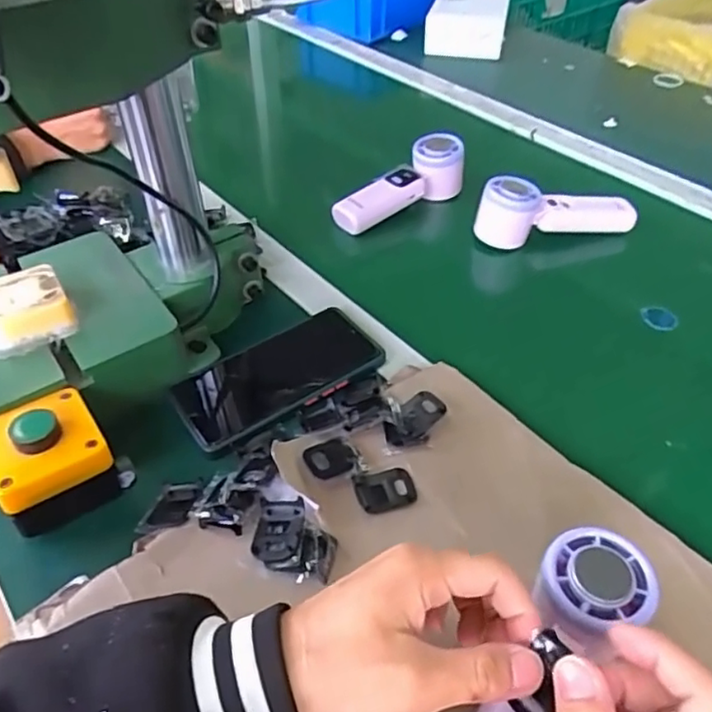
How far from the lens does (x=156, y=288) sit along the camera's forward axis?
1.624ft

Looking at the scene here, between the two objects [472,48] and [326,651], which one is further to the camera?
[472,48]

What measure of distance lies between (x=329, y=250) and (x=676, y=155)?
457 mm

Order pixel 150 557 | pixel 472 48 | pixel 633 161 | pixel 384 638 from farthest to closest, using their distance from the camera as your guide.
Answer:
pixel 472 48 → pixel 633 161 → pixel 150 557 → pixel 384 638

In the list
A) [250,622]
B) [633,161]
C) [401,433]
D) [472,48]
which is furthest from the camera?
[472,48]

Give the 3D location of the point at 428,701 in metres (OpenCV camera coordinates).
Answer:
(0.029, 0.139, 0.248)

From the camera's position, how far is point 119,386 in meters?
0.455

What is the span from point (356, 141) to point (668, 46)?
1.769 ft

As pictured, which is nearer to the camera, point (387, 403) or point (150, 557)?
point (150, 557)

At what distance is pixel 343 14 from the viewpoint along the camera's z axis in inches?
41.98

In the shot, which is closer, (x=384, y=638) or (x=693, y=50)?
(x=384, y=638)

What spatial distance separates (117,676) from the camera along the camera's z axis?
0.829ft

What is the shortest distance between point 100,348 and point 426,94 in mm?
734

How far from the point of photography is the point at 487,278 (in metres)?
0.659

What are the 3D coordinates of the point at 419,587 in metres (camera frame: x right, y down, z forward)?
(0.028, 0.102, 0.270)

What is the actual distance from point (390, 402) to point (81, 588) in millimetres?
232

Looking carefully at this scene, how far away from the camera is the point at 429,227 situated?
0.696m

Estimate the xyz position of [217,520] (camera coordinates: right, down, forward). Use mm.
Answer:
(-89, 105, 394)

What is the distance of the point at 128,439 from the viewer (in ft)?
1.525

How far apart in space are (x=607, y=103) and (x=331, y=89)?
1.552ft

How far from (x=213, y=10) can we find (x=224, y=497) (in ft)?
1.012

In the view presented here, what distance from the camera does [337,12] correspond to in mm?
1066

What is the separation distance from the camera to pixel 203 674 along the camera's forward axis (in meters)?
0.259
